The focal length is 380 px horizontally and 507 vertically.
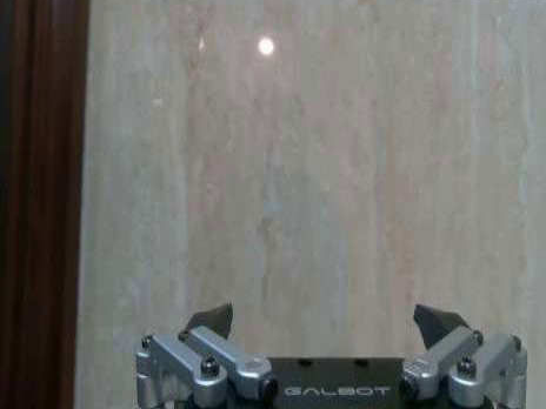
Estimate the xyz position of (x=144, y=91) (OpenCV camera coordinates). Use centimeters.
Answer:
(-10.7, -7.1, 32.7)

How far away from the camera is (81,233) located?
0.326 meters

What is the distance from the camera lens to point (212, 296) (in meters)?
0.318

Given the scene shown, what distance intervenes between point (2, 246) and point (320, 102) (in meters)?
0.265

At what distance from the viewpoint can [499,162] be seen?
307 millimetres

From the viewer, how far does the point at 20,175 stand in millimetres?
314

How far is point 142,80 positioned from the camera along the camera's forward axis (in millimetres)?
327

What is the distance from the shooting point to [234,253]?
31.8cm

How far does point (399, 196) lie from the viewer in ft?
1.022

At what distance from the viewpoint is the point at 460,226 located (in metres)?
0.308

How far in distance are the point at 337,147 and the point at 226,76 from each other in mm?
103

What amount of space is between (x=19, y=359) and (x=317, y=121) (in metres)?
0.266

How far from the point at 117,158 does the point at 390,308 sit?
0.244 m

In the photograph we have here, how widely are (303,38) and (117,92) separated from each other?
159 millimetres

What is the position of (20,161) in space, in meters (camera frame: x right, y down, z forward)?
(-0.196, -0.026, 0.314)

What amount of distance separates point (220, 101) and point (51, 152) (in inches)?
5.20

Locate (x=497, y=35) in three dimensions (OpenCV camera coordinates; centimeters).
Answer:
(19.3, -10.9, 31.1)

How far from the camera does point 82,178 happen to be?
0.327 meters
